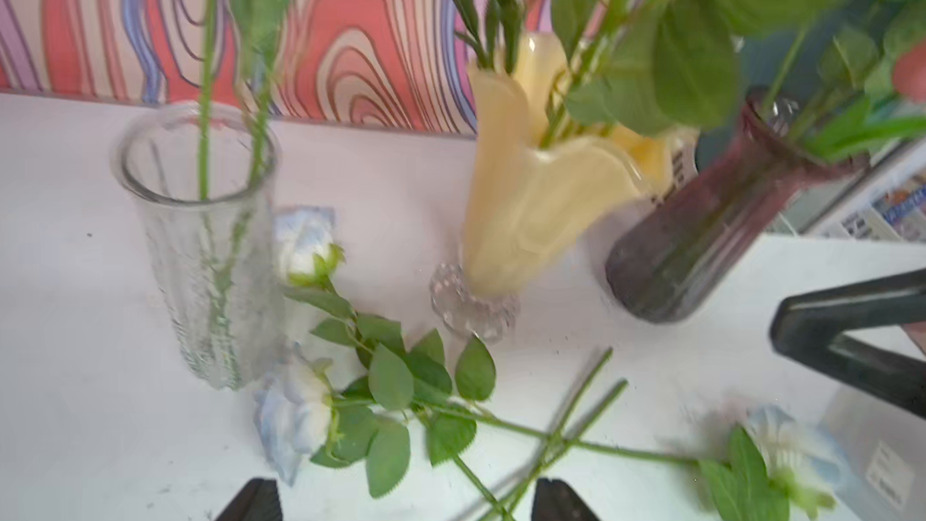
Operator: If I crop a thin strip at a time from the right side, which of the purple vase at <688, 246> or the yellow vase at <535, 207> stays in the picture longer?
Robot: The yellow vase.
Operator: Nudging the purple vase at <688, 246> sideways with fingers on its right side in the camera's view: away from the gripper or toward the gripper?
Robot: Toward the gripper.
